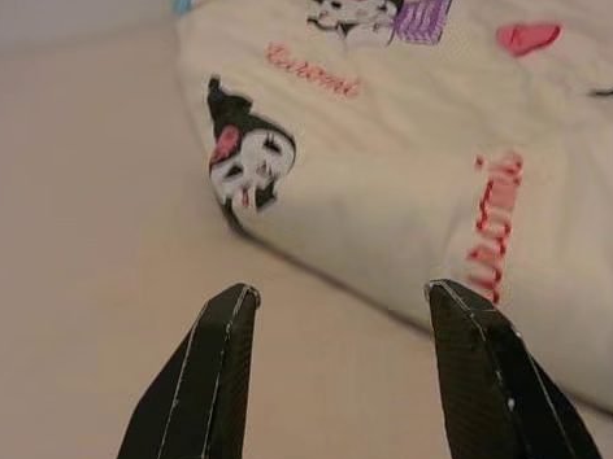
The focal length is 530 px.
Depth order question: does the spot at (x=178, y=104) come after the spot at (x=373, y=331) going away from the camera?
Yep.
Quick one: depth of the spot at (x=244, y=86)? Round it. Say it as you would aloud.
Twenty-three inches.
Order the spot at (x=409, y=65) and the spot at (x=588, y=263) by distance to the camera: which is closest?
The spot at (x=588, y=263).
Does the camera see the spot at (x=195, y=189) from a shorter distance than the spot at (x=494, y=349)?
Nope.
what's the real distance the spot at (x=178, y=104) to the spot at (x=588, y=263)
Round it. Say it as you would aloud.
Nineteen inches.
